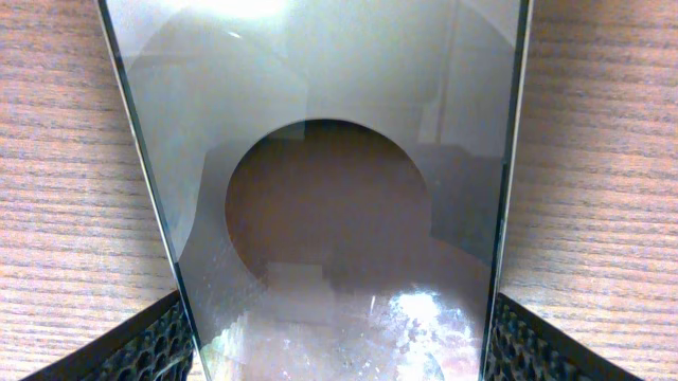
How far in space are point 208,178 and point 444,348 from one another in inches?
2.86

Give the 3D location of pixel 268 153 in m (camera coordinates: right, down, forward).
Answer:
(-0.016, -0.008, 0.074)

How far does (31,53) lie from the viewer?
2.92 inches

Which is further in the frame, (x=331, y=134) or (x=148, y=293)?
(x=148, y=293)

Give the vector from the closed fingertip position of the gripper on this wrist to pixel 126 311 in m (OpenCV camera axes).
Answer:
(-0.061, 0.001, 0.003)

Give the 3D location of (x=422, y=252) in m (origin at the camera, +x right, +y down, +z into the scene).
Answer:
(0.019, 0.014, 0.080)

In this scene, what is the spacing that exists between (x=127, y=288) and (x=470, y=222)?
9.3 centimetres

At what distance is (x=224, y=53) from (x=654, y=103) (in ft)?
0.305

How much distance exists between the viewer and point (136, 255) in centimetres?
9.2

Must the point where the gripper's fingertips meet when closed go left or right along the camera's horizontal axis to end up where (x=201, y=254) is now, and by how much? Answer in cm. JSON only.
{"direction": "left", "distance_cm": 3.3}

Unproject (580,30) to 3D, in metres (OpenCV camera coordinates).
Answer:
(0.050, -0.034, 0.071)

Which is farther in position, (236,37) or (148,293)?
(148,293)

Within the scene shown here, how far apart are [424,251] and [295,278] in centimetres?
3.2

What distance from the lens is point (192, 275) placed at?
85 mm

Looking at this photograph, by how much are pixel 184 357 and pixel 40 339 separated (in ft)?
0.160

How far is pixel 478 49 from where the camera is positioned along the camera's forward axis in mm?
65

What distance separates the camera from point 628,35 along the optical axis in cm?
7.1

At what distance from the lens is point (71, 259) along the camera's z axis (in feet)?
0.303

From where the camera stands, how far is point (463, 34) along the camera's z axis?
6.4cm

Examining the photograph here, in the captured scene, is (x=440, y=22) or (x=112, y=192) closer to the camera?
(x=440, y=22)

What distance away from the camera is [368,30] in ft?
0.208

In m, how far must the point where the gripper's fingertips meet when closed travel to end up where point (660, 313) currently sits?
0.090

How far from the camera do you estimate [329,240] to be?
0.080m

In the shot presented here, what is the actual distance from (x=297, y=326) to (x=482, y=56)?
75 millimetres
